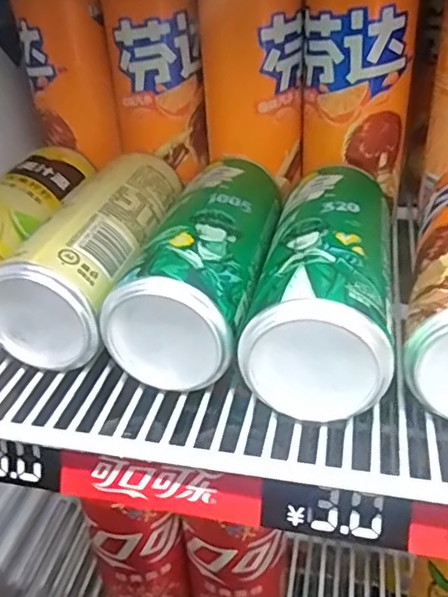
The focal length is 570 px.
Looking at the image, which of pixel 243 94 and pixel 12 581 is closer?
pixel 243 94

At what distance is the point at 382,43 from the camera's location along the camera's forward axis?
28.7 centimetres

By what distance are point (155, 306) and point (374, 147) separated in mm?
167

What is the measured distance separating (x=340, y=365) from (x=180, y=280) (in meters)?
0.067

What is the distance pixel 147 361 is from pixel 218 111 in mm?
166

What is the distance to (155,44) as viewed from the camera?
0.320 meters

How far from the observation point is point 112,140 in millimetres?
371

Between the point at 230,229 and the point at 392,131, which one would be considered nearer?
the point at 230,229

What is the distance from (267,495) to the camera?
7.89 inches

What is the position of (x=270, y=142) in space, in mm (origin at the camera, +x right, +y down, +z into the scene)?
(26, -89, 331)

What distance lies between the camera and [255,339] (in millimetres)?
207

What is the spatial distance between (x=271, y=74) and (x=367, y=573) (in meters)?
0.332

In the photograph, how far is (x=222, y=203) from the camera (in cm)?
27.7

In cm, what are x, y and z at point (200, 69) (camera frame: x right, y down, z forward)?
(-1.4, -13.3, 33.7)

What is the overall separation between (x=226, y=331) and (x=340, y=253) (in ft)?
0.177

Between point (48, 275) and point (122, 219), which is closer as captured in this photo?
point (48, 275)

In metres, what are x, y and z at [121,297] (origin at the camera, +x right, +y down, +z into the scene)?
(-0.040, 0.000, 0.223)

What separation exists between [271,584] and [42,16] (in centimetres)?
34.4

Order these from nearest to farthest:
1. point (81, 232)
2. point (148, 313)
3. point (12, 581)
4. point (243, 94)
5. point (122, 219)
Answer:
point (148, 313) < point (81, 232) < point (122, 219) < point (243, 94) < point (12, 581)

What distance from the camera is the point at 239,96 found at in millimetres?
319

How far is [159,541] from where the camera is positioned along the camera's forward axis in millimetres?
306

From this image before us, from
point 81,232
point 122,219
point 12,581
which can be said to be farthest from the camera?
point 12,581

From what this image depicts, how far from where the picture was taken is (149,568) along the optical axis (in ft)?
1.029
